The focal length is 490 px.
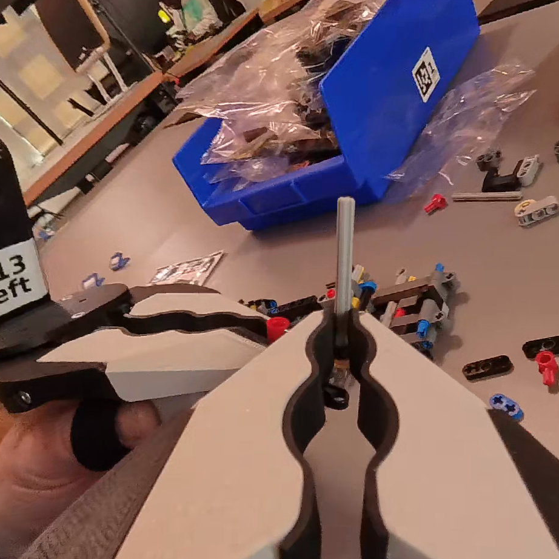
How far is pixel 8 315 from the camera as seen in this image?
0.25m

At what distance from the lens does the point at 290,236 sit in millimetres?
485

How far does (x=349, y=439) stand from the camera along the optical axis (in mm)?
248

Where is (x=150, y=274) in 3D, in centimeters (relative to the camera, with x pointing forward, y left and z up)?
(68.5, 16.4, -0.2)

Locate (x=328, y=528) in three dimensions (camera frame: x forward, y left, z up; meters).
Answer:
(0.215, -0.024, -0.120)

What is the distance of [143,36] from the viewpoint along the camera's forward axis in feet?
17.55

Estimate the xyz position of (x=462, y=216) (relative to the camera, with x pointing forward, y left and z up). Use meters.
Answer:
(0.329, -0.126, 0.041)

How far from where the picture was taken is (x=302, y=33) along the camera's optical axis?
43.7 centimetres

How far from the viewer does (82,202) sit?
1746 millimetres

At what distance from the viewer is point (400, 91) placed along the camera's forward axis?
0.43 meters

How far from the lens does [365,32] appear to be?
1.311 ft

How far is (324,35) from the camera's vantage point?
1.404ft
